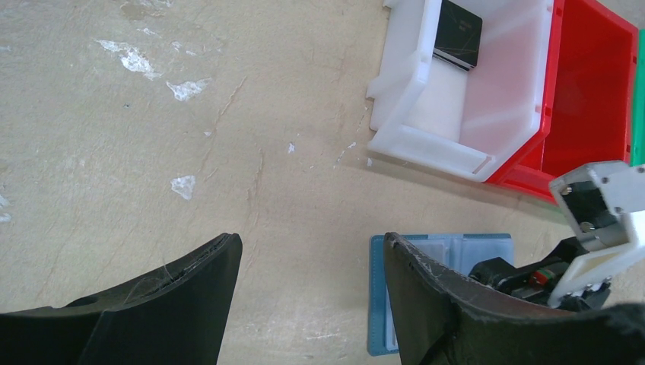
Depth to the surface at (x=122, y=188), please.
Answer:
0.218m.
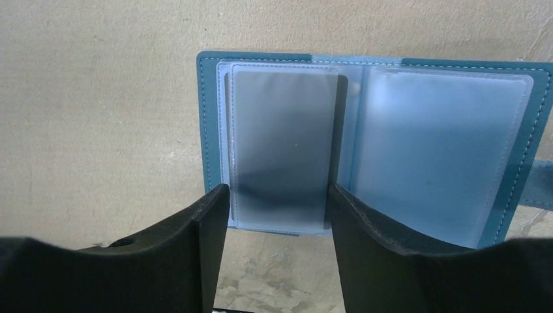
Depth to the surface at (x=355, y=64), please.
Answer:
0.133m.
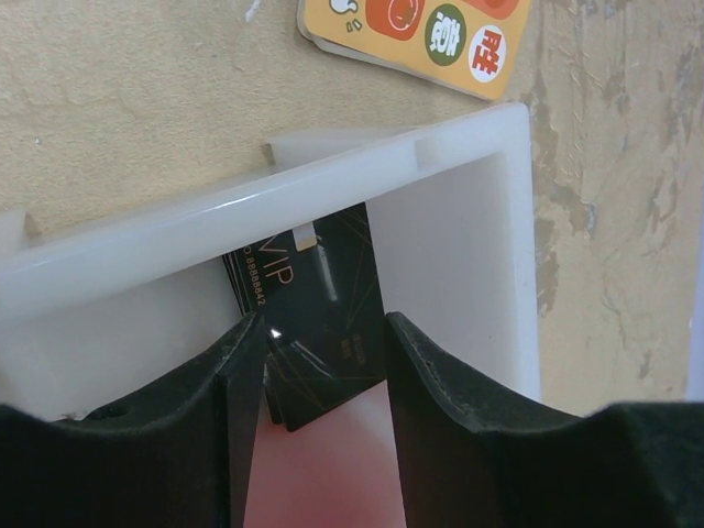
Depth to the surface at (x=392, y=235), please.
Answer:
0.170m.
